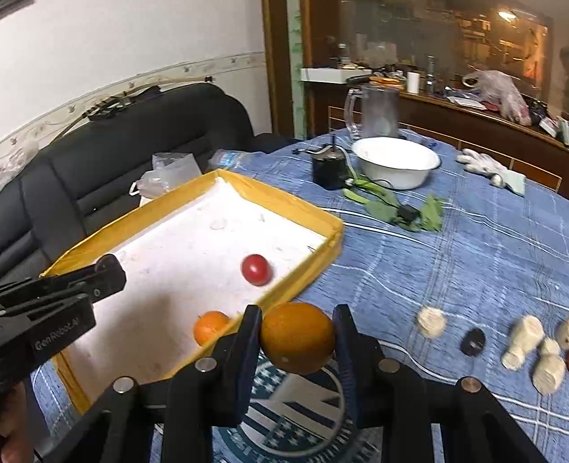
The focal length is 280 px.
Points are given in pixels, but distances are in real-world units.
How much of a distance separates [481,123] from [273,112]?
3.409ft

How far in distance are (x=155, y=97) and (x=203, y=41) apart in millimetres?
453

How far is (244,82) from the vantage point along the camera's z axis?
1.41 metres

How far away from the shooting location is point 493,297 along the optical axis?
0.730ft

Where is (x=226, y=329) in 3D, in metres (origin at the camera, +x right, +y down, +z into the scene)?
(-0.044, 0.073, 0.197)

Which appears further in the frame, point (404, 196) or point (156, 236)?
point (404, 196)

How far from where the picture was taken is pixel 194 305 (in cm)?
26.3

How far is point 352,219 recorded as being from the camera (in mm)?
357

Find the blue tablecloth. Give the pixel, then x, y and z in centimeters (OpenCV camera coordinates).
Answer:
(501, 258), at (27.8, 3.1, 27.5)

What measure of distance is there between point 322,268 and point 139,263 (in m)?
0.22

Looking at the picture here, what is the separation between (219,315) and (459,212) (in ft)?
1.20

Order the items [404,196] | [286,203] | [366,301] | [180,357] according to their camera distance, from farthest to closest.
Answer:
[404,196] → [286,203] → [366,301] → [180,357]

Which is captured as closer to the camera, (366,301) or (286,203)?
(366,301)

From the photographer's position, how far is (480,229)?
0.33 meters

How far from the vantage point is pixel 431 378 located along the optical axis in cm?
18.2

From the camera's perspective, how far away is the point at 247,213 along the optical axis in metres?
0.39

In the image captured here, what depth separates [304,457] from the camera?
146mm

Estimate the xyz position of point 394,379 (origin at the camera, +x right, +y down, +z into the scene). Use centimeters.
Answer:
(3.0, 4.1, 6.4)
